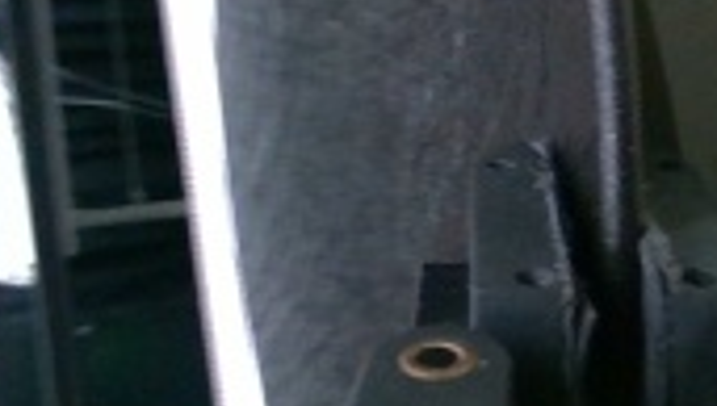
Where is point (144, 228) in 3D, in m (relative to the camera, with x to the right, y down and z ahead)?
(-0.357, 0.041, 1.637)

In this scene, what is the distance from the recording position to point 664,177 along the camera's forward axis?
9.9cm

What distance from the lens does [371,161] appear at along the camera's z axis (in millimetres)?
213

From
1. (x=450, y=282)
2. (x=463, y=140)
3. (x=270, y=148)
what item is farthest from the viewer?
(x=270, y=148)

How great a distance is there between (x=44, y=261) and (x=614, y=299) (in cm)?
116.8

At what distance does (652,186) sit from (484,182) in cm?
2.0

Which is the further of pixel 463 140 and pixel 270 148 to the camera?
pixel 270 148

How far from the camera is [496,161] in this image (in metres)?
0.116

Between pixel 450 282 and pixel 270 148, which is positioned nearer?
pixel 450 282

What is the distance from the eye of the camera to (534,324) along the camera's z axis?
0.079 metres

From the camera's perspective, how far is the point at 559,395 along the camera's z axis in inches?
3.10

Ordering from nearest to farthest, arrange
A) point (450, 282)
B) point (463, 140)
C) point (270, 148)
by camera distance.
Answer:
point (450, 282), point (463, 140), point (270, 148)

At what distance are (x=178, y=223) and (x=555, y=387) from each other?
159.6 centimetres

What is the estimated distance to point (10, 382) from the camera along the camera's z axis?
4.896ft

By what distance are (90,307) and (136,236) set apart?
0.156m

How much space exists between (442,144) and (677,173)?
3.31 inches

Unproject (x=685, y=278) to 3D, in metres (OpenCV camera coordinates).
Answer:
(0.029, 0.007, 0.078)

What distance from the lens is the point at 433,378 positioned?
0.071 m

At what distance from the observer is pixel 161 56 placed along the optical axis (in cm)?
192.2

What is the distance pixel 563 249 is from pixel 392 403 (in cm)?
2.6

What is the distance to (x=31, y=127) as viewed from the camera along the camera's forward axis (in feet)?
4.027

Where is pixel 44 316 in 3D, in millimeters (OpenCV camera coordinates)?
(-369, 134, 1166)
